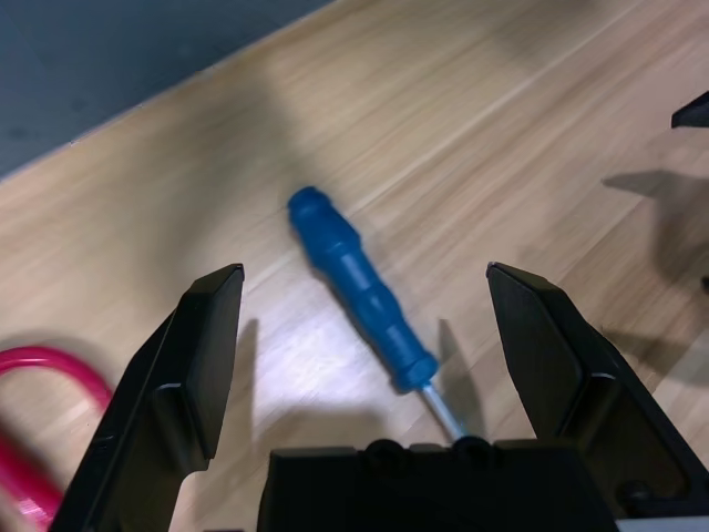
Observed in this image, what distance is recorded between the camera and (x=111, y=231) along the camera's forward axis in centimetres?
18.1

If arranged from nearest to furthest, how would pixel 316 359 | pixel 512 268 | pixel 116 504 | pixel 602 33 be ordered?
1. pixel 116 504
2. pixel 512 268
3. pixel 316 359
4. pixel 602 33

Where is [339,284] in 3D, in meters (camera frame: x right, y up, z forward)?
(-0.006, -0.006, 0.174)

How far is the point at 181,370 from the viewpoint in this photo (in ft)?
0.27

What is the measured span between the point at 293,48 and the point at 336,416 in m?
0.18

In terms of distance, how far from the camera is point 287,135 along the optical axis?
209 mm

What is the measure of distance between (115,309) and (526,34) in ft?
0.84

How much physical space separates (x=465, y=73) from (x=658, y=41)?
129 millimetres

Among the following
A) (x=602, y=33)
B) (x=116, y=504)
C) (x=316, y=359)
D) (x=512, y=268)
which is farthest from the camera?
(x=602, y=33)

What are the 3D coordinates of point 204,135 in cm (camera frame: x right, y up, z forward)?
(-6.9, 6.1, 20.1)

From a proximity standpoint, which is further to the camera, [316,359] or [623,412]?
[316,359]

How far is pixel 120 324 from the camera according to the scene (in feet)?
0.56

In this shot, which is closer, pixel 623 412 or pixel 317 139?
pixel 623 412

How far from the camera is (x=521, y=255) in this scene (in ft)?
0.65

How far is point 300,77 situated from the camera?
221mm

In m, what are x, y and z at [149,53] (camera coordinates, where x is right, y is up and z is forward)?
(-0.092, 0.096, 0.194)

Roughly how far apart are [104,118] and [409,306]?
0.536 feet

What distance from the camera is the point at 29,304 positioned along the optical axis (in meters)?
0.17

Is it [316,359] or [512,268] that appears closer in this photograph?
[512,268]

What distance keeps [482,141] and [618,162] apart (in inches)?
2.88

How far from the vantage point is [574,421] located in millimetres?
87

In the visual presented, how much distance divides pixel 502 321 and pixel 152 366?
8.9cm

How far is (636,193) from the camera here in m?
0.22
